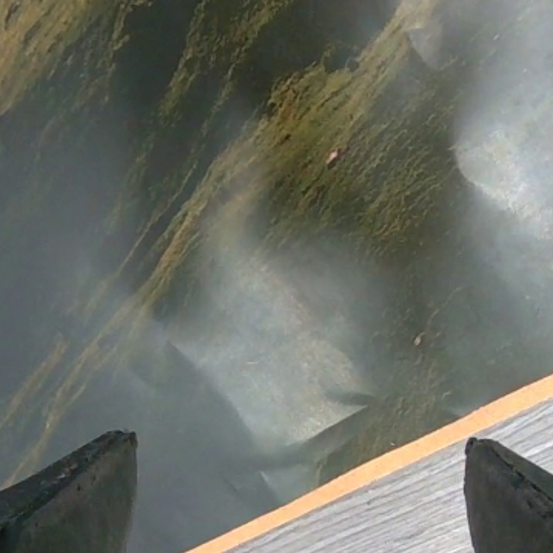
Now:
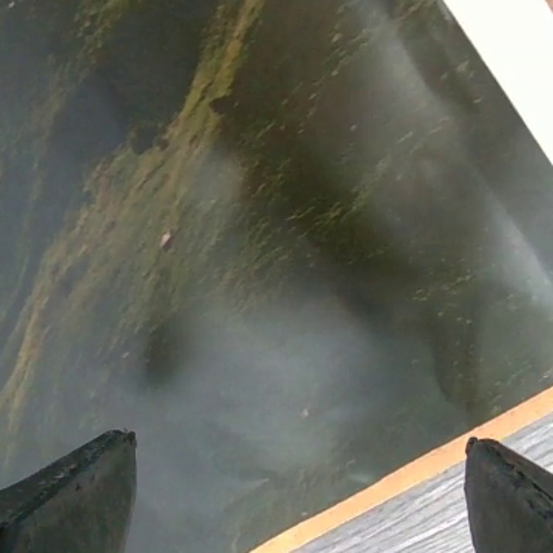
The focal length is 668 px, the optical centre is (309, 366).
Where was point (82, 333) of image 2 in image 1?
[228, 243]
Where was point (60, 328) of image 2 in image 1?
[209, 236]
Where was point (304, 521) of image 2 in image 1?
[388, 451]
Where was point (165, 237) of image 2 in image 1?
[332, 156]
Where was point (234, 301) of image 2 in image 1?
[379, 224]
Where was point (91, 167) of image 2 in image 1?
[281, 80]
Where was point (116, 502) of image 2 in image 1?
on the gripper
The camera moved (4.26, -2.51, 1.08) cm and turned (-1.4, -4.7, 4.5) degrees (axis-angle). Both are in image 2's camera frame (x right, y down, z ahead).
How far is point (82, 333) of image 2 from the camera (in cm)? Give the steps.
In image 1: (228, 243)
Lens distortion: small
With the camera's turn undone = (228, 243) rotated by (1.4, 4.7, -4.5) degrees = (273, 232)
Shift in x = 273 - 82 = 191 px
Pixels from centre = 273 - 309 = -36 px
Depth = (focal length × move right - pixels from centre × move ahead) / shift = (668 × 4.26 - (-36) × 1.08) / 191 = (2845.68 - (-38.88)) / 191 = 2884.56 / 191 = 15.1 cm
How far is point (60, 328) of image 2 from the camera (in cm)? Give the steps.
In image 1: (209, 236)
Lens distortion: small
With the camera's turn undone = (209, 236) rotated by (1.4, 4.7, -4.5) degrees = (254, 226)
Shift in x = 254 - 60 = 194 px
Pixels from centre = 254 - 309 = -55 px
Depth = (focal length × move right - pixels from centre × move ahead) / shift = (668 × 4.26 - (-55) × 1.08) / 194 = (2845.68 - (-59.4)) / 194 = 2905.08 / 194 = 15.0 cm
